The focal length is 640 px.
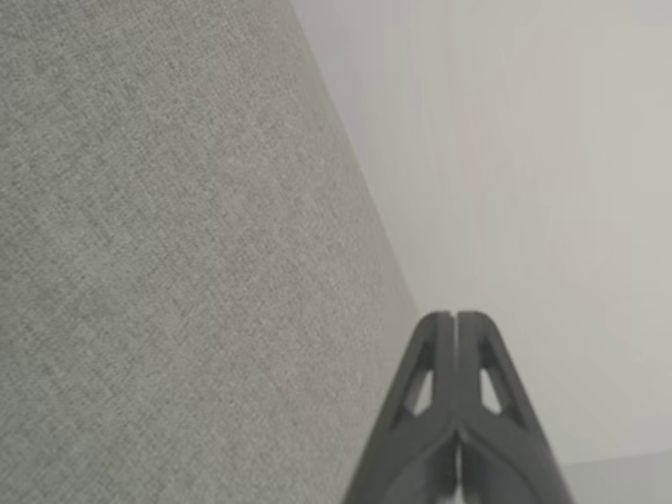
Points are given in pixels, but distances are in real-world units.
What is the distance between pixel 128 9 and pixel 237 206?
3.27 inches

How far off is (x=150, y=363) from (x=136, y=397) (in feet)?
0.037

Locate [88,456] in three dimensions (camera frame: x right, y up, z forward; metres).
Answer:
(-0.066, -0.056, 0.194)

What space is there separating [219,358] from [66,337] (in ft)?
0.206

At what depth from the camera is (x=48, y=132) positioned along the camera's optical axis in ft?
0.658

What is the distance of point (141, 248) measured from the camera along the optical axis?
0.224 metres

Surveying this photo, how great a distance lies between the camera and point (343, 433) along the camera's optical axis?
0.311m

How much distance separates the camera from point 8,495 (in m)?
0.174

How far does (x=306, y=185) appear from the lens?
0.338 metres

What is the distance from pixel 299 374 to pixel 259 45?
16.4 cm

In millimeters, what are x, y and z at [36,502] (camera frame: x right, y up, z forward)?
(-74, -63, 179)

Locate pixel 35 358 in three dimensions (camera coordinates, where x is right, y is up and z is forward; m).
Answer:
(-0.077, -0.027, 0.185)

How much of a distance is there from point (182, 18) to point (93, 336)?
5.50 inches

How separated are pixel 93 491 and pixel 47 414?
0.026 meters

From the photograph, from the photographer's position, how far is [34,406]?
183 mm

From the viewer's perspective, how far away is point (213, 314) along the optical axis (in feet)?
0.814

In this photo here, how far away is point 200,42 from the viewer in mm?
282

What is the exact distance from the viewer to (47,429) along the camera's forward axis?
0.185 m
